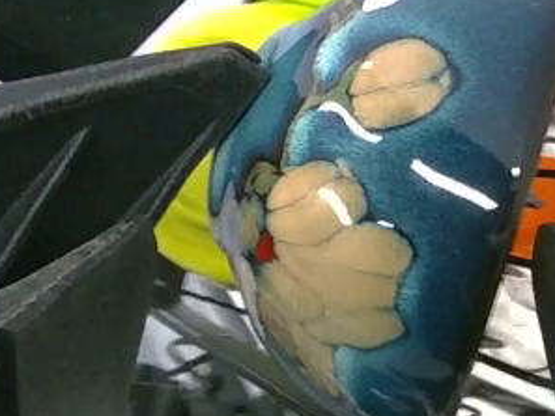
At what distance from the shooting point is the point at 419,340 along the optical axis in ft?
0.41

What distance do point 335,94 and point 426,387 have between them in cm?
5.5

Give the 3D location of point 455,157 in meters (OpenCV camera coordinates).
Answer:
(0.029, -0.008, 0.118)

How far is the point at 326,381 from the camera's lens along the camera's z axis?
0.14 metres

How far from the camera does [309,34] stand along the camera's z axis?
14.9 centimetres

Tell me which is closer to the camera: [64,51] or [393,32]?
[393,32]

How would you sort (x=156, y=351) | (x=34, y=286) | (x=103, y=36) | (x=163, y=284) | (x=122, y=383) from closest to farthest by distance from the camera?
(x=34, y=286)
(x=122, y=383)
(x=103, y=36)
(x=163, y=284)
(x=156, y=351)

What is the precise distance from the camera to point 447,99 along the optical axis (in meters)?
0.12

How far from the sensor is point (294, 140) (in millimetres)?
139

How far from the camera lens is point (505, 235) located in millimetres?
115

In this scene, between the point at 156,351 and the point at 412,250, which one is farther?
the point at 156,351

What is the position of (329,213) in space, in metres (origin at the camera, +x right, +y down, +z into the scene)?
(0.009, 0.001, 0.131)

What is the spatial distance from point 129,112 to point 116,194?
2.2 cm

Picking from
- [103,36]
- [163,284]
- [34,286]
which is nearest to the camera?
[34,286]

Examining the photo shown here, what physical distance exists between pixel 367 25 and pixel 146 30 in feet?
0.30

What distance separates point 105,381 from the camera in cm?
13.0

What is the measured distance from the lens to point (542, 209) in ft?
1.14

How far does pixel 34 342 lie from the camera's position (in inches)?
4.12

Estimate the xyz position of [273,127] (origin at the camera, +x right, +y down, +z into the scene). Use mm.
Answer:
(-1, -16, 145)

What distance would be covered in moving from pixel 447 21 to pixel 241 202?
0.180 feet

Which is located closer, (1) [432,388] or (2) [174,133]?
(1) [432,388]

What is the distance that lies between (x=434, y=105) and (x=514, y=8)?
0.02 meters

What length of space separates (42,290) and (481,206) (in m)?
0.07
